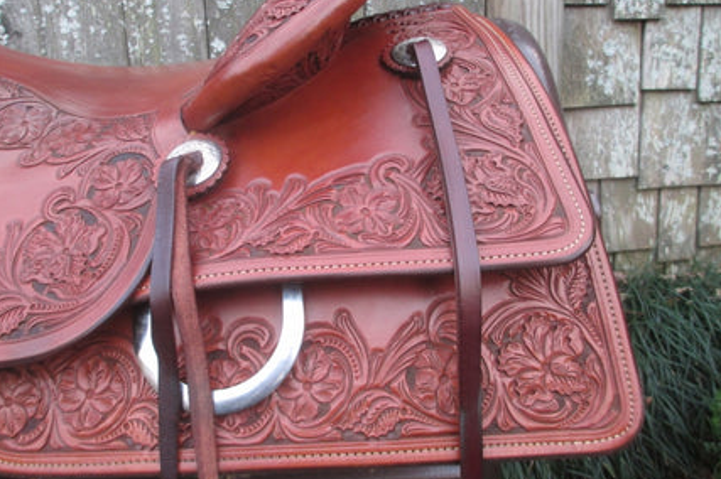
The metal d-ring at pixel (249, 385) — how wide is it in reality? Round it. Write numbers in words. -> Four inches
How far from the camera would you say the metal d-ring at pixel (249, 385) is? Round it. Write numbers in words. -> Fourteen inches
